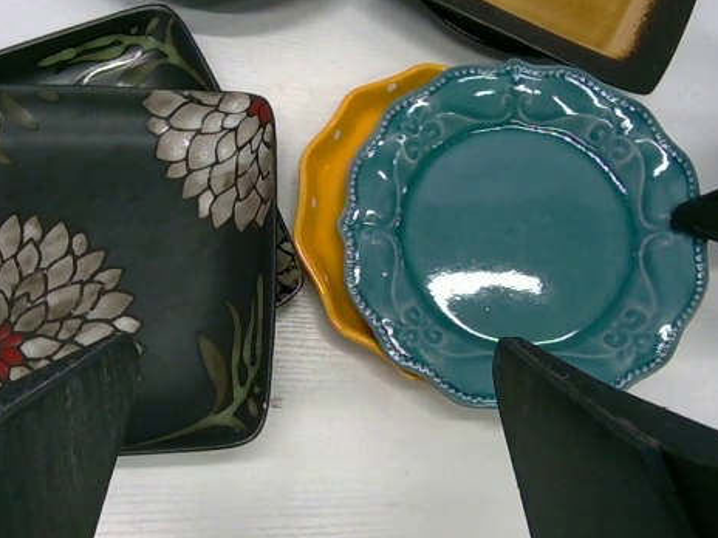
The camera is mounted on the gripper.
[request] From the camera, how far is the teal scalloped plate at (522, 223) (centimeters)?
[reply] 35.2 centimetres
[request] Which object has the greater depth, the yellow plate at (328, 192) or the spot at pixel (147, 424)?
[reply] the yellow plate at (328, 192)
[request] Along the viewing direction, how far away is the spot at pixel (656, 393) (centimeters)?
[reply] 37.4 centimetres
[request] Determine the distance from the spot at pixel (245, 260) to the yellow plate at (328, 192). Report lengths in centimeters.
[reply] 7.3 centimetres
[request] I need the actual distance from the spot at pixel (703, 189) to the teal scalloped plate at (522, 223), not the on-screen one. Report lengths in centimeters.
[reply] 15.4 centimetres
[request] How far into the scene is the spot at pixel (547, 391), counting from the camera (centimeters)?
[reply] 11.4 centimetres
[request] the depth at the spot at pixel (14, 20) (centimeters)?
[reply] 35.3 centimetres
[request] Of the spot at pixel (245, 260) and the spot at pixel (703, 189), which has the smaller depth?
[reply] the spot at pixel (245, 260)
